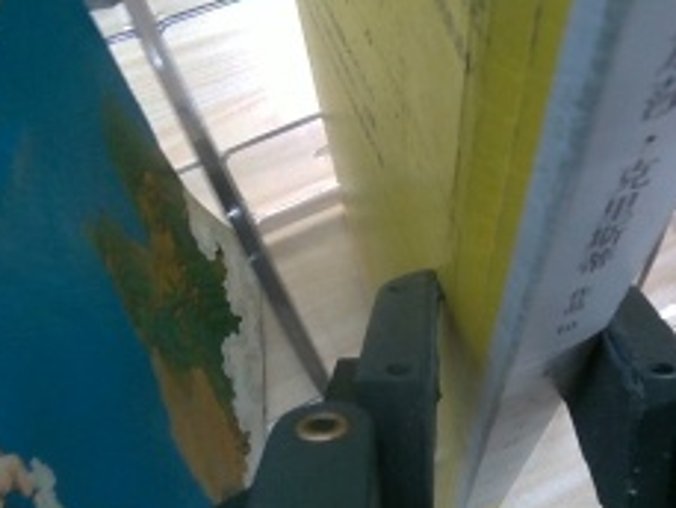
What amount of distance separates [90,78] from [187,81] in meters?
0.151

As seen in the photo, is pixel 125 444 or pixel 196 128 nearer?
pixel 125 444

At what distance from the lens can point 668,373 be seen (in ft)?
0.235

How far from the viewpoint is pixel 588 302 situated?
73 millimetres

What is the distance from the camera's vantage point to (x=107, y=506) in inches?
4.80

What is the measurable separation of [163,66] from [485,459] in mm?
263

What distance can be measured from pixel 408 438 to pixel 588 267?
2.9cm

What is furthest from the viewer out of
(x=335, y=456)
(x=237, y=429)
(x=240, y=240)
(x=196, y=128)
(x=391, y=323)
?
(x=196, y=128)

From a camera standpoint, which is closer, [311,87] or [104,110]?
[104,110]

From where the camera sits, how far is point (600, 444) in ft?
0.269

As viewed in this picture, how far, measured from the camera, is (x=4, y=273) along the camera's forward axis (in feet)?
0.395

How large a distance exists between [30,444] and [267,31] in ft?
0.870

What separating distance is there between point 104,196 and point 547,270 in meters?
0.131

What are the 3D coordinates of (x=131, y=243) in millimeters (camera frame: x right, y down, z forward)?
(-53, -2, 178)

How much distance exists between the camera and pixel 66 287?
14.0 centimetres

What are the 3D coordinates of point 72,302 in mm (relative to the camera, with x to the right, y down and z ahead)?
(-53, 10, 140)

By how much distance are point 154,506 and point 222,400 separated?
0.067 meters

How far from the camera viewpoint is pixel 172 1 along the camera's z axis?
0.349 meters

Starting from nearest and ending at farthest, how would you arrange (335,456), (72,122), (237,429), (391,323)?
(335,456), (391,323), (72,122), (237,429)

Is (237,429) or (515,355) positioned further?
(237,429)

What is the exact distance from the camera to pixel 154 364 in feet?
0.553

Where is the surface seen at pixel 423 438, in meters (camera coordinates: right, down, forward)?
(0.010, 0.022, 0.074)

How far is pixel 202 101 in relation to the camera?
30.9 centimetres
